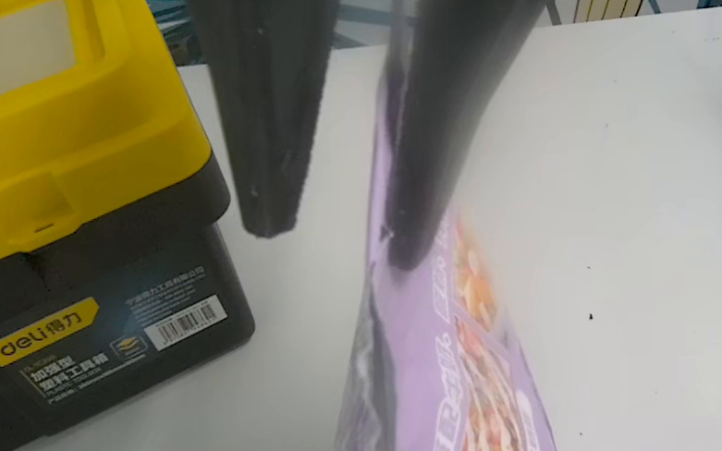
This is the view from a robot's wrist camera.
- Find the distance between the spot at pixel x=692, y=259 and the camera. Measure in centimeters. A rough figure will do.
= 36
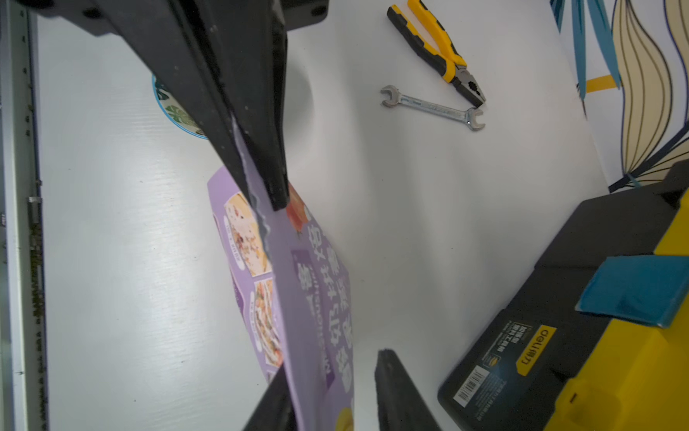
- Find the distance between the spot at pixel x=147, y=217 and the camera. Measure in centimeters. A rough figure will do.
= 27
